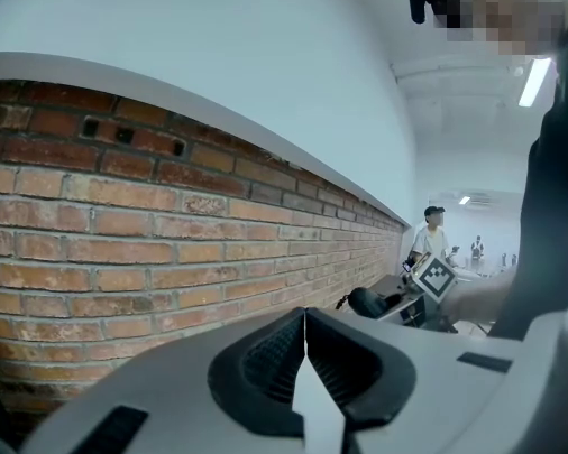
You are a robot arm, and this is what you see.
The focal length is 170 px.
shallower of the spot at pixel (276,307) and the spot at pixel (382,177) = The spot at pixel (276,307)
range offset the spot at pixel (317,136) behind the spot at pixel (142,214) = 13 centimetres
lens-to-spot at pixel (267,211) distance = 53 centimetres
the spot at pixel (299,257) depth value = 65 centimetres
